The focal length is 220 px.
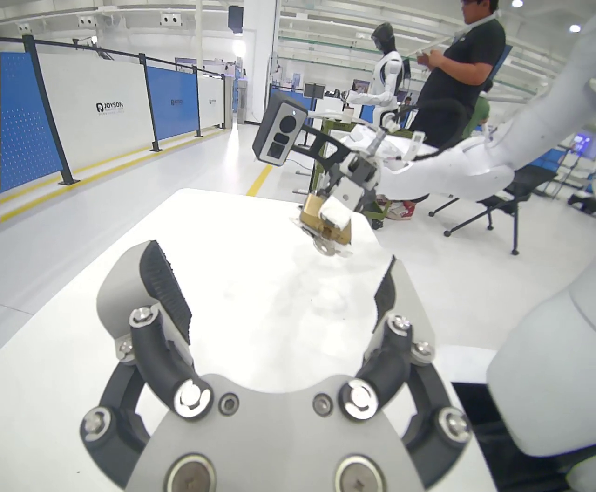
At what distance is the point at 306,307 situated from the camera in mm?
371

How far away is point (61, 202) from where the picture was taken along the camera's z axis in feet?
5.522

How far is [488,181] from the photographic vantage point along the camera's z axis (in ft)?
1.255

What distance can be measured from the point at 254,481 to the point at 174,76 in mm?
4340

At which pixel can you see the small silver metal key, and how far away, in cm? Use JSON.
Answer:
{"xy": [332, 249], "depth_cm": 17.1}

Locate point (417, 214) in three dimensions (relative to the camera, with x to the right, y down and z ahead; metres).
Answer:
(1.547, -0.395, 2.494)

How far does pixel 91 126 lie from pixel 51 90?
1.540 ft

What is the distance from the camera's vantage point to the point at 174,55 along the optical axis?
4.370m

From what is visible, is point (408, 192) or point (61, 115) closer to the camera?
point (408, 192)

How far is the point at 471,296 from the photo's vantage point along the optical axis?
1.429m

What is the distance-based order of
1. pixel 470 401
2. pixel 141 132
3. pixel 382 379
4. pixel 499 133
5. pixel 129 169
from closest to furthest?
pixel 382 379 → pixel 499 133 → pixel 470 401 → pixel 129 169 → pixel 141 132

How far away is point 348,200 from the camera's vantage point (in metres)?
0.173

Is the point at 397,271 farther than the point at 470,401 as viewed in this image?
No

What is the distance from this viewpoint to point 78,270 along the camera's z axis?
1.186 meters

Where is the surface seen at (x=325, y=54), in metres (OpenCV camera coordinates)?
(0.945, -4.168, 4.575)

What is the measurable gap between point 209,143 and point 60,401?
14.421 feet

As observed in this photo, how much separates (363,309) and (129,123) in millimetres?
3325

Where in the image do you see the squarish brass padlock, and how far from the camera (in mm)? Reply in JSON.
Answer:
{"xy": [321, 218], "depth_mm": 165}

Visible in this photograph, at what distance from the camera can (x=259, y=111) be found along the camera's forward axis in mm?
5033
